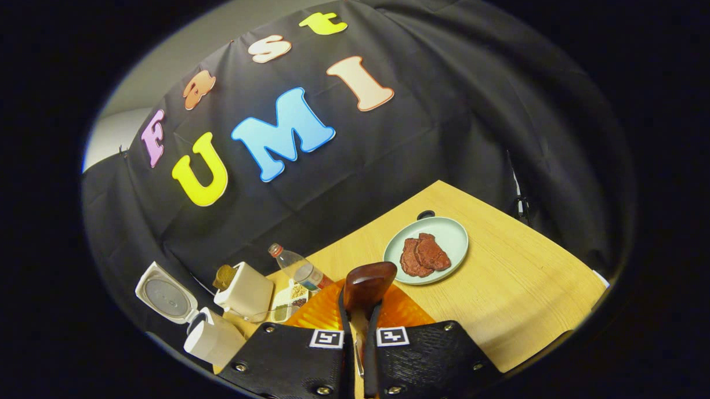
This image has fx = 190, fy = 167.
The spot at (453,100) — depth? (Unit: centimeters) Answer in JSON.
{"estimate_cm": 56.3}
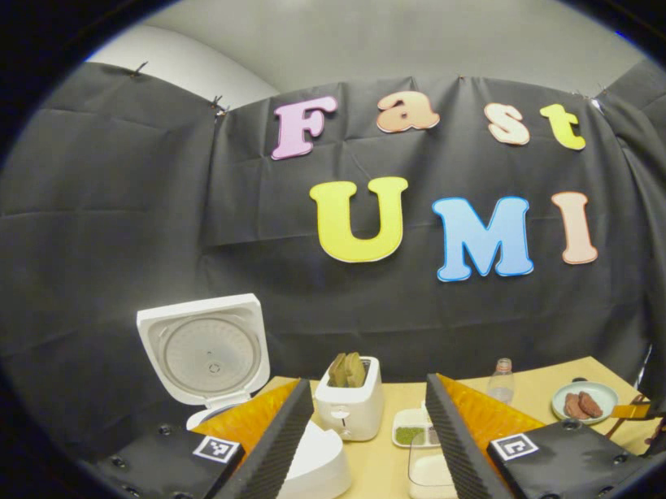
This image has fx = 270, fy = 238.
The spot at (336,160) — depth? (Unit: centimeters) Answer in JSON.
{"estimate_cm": 94.3}
